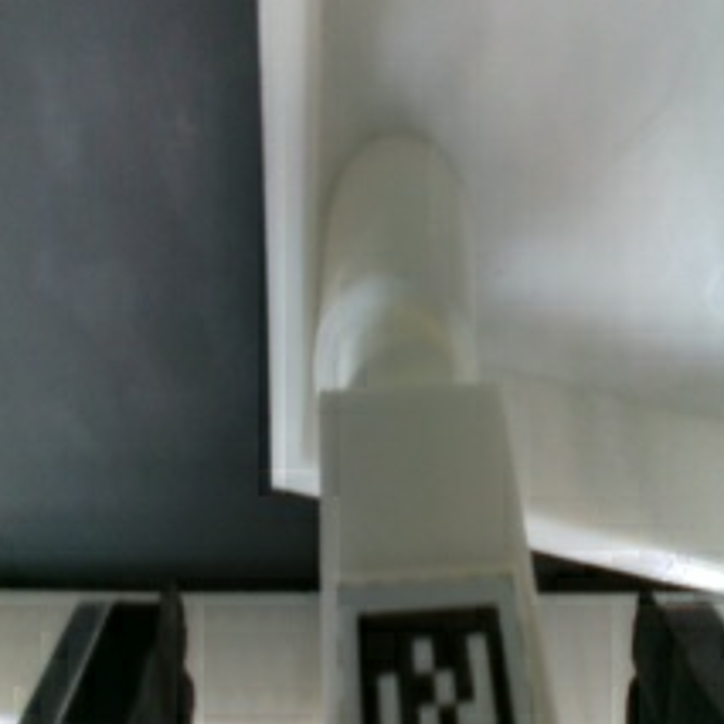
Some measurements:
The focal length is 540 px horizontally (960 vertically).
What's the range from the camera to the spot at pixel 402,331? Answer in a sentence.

The spot at pixel 402,331 has a depth from the camera of 9.7 centimetres.

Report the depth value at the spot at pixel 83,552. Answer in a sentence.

From where the picture was taken, the spot at pixel 83,552 is about 20.2 centimetres away.

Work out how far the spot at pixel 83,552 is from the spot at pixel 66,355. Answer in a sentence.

The direct distance between the spot at pixel 83,552 and the spot at pixel 66,355 works out to 6.3 centimetres.

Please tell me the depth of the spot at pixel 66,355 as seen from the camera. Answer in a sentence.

The distance from the camera to the spot at pixel 66,355 is 15.7 centimetres.

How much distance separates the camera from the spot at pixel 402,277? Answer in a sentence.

The camera depth at the spot at pixel 402,277 is 9.8 centimetres.

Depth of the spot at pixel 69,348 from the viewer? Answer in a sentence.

Seen from the camera, the spot at pixel 69,348 lies at a depth of 15.6 centimetres.

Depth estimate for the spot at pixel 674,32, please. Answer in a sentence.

The spot at pixel 674,32 appears at a camera distance of 9.9 centimetres.

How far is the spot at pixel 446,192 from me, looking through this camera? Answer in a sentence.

The estimated depth of the spot at pixel 446,192 from the camera is 11.1 centimetres.

